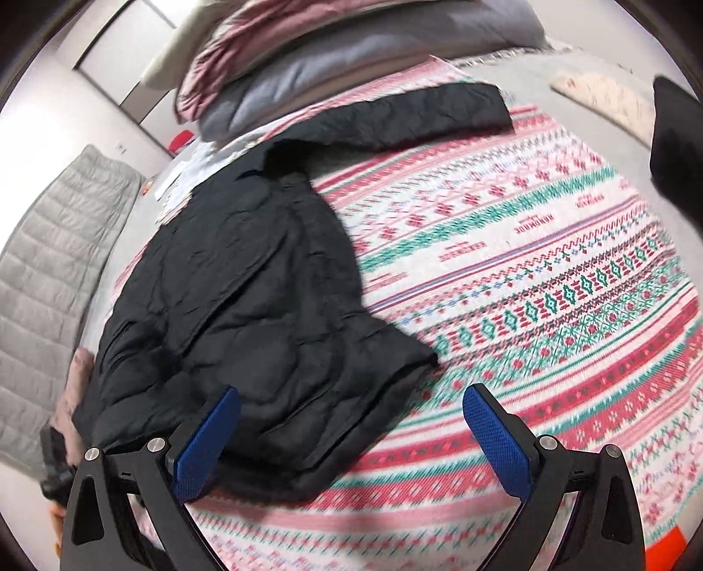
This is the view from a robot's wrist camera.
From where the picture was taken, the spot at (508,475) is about 7 centimetres away.
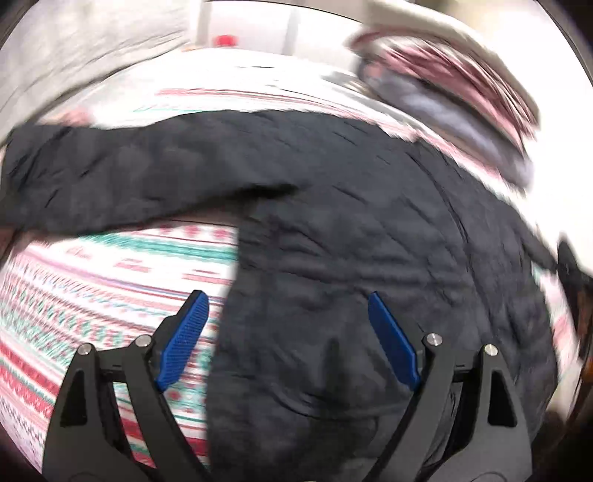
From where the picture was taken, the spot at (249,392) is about 13 centimetres away.
